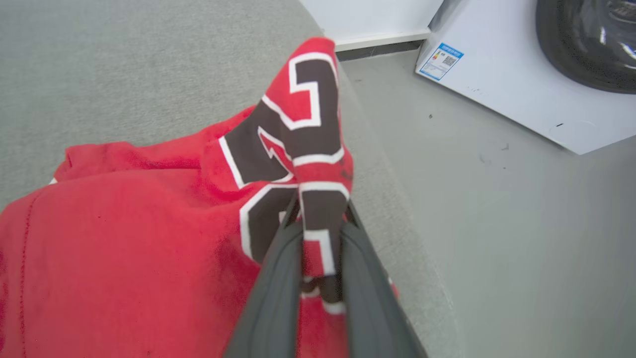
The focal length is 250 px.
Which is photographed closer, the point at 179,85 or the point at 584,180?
the point at 179,85

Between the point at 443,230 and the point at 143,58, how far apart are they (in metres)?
0.699

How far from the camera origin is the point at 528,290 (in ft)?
2.042

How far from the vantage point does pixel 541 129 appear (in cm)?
76.6

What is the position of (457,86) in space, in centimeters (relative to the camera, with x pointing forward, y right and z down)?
(73.6, 42.8, -27.2)

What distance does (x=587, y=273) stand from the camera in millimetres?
666

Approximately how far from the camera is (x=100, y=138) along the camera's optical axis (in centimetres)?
17.3

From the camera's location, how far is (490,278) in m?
0.619

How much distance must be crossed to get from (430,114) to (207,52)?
2.331 feet

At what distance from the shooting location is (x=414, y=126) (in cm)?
73.9

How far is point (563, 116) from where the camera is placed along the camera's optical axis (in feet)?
2.300

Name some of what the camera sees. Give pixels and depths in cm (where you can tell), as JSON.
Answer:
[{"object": "pale floor", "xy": [497, 223], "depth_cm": 67.4}, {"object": "blue-and-white label", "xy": [441, 61], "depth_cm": 68.4}, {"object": "white washing machine", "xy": [497, 65], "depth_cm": 63.7}, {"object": "garment", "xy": [124, 238]}]

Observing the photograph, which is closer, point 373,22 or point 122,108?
point 122,108

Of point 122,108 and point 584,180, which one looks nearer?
point 122,108

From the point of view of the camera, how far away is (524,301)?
0.612 m

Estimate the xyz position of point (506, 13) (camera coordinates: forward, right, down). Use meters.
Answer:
(0.528, 0.425, -0.366)

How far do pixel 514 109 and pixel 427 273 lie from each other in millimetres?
810

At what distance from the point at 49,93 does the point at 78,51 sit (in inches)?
1.88
